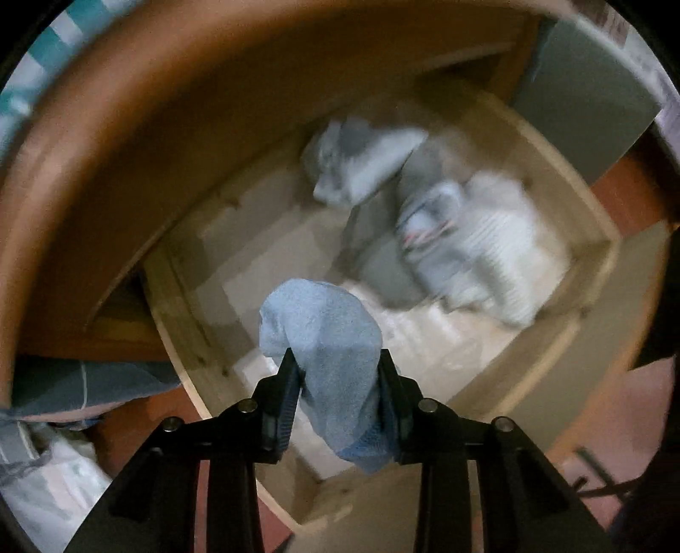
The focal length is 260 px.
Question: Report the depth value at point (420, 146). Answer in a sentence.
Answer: The camera is 21.1 cm from point (420, 146).

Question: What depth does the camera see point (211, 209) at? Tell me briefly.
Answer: Roughly 24.5 cm from the viewpoint.

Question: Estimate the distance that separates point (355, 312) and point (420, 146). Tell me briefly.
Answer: Estimated: 18.5 cm.

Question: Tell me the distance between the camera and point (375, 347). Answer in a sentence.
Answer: The depth is 11.2 cm.

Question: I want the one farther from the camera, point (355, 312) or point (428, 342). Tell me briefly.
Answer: point (428, 342)

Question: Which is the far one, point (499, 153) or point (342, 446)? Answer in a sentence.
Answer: Point (499, 153) is more distant.

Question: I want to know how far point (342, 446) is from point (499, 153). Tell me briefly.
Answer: 30.8 cm

